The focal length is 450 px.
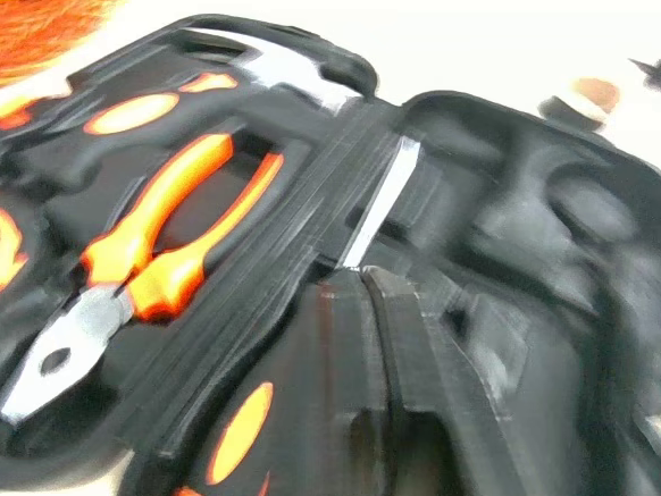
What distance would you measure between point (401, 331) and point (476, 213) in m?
0.147

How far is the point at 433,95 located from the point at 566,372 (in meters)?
0.153

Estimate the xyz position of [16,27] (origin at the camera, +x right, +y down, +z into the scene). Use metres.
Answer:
(-0.153, -0.108, 0.217)

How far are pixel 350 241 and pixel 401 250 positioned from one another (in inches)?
0.90

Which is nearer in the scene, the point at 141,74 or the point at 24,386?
the point at 24,386

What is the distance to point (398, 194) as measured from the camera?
7.85 inches

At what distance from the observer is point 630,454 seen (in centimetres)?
14.3

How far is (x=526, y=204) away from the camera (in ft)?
0.672

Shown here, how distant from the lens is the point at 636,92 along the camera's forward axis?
11.05 inches

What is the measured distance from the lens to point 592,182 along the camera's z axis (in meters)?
0.222

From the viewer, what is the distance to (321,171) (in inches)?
7.60

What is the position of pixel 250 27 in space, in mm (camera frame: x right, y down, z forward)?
(-45, -125, 255)

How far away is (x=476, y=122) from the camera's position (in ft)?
0.785

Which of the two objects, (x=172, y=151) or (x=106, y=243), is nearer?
(x=106, y=243)

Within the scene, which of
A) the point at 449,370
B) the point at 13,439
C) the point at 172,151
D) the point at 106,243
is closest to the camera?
the point at 449,370

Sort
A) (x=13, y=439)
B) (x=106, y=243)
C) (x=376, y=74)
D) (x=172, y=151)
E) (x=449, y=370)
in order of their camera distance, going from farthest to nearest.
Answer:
1. (x=376, y=74)
2. (x=172, y=151)
3. (x=106, y=243)
4. (x=13, y=439)
5. (x=449, y=370)

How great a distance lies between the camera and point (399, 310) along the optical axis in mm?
72

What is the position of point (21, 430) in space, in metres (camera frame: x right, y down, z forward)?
(-0.090, 0.053, 0.126)

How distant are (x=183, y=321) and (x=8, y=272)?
0.064 meters

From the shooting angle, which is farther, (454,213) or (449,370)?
(454,213)

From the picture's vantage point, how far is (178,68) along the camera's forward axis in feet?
0.777

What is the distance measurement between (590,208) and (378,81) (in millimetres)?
130

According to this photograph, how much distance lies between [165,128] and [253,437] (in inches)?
5.37
